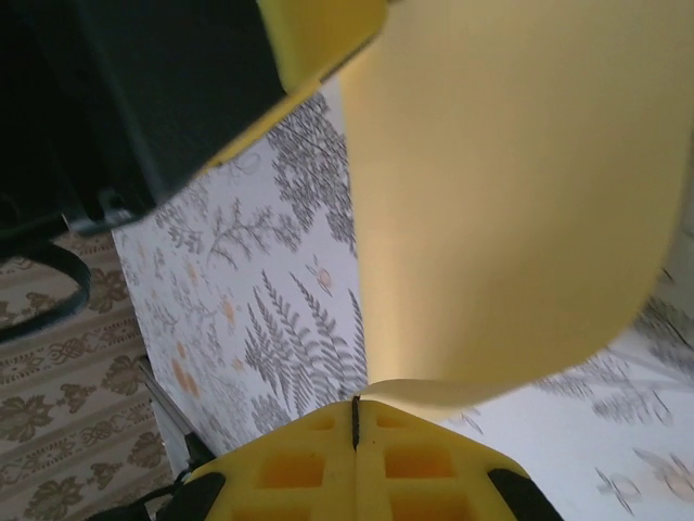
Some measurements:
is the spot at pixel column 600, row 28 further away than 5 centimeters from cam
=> Yes
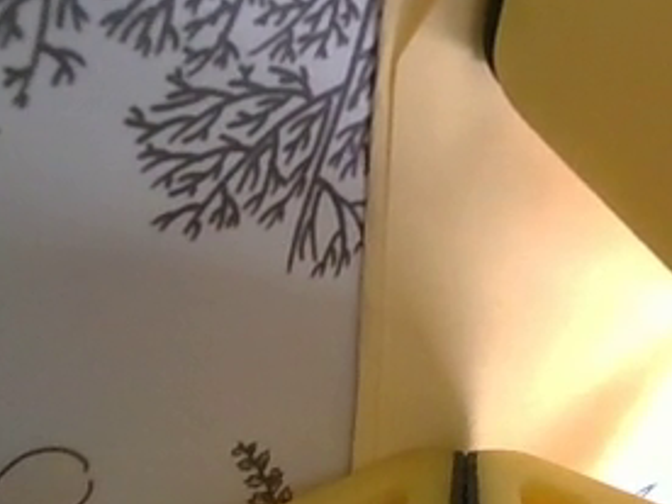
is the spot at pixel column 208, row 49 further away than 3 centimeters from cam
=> Yes
